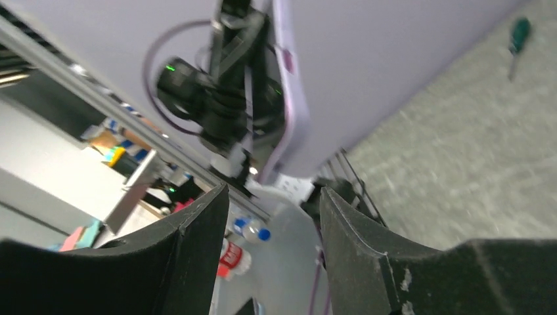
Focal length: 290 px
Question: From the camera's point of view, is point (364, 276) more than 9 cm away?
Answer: Nope

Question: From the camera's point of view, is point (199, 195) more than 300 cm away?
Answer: Nope

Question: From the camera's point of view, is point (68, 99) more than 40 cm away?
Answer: Yep

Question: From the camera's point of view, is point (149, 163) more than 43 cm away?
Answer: Yep

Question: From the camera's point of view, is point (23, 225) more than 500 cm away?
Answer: Nope

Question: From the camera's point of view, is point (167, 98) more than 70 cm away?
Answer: Nope

